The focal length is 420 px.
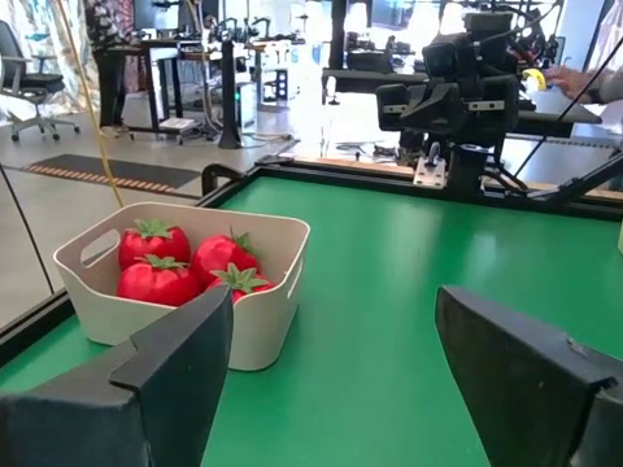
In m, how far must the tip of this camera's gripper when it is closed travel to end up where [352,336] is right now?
0.286

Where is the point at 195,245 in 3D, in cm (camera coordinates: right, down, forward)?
(-12.3, 1.3, 44.1)

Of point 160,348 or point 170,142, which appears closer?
point 160,348

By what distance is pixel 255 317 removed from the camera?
0.310 meters

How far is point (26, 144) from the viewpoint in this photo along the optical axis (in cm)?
412.4

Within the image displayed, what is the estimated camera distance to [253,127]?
4.609 meters

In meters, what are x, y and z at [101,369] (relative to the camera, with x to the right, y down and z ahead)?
(-0.032, 0.021, 0.063)

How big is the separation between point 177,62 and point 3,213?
7.784 feet

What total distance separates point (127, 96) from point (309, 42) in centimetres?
213.9

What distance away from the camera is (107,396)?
2.18 inches

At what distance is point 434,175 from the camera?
30.09 inches

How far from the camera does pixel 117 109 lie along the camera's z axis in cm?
423.2

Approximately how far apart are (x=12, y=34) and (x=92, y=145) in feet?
4.246

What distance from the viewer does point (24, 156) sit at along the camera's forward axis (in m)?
3.771

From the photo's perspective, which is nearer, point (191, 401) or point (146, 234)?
point (191, 401)

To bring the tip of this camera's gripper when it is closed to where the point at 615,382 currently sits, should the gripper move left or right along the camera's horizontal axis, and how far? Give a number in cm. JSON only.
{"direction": "right", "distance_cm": 3.7}

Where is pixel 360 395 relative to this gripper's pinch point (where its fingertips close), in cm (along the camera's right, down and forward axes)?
(3.0, 10.4, 21.2)

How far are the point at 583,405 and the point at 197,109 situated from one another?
5.036m

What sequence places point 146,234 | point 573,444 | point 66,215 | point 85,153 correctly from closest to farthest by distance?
point 573,444
point 146,234
point 66,215
point 85,153

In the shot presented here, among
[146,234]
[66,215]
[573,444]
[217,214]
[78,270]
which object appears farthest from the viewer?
[66,215]

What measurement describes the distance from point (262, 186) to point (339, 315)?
15.34 inches

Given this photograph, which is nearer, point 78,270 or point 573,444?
point 573,444

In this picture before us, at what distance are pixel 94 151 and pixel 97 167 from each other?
0.543 meters

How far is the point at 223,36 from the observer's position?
4.046 meters

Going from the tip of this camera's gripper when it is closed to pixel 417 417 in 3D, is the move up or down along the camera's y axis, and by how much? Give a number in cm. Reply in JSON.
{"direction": "down", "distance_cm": 11.3}

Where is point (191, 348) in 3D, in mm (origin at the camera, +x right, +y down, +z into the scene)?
(-22, 21, 76)

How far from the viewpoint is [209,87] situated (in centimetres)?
452.9
